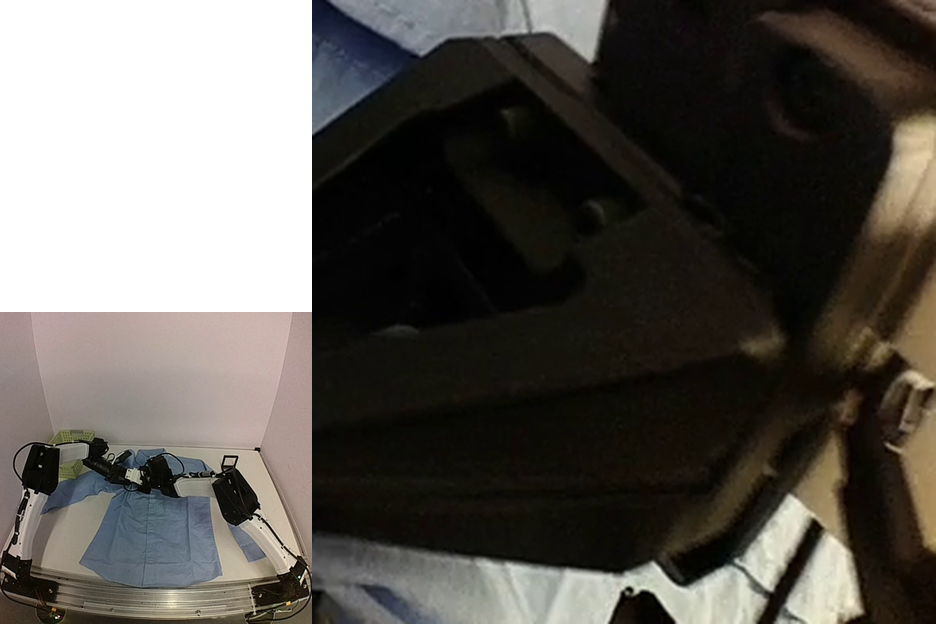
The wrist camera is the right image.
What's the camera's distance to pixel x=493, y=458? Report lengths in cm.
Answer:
7.2 cm.
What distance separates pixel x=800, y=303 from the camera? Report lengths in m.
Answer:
0.073 m.
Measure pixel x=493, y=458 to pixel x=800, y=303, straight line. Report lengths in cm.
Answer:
3.2 cm.
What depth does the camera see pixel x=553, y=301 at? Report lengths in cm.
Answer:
8.3 cm.
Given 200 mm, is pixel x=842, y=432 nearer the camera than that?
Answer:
Yes.
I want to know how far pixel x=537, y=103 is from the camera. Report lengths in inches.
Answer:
3.7 in.
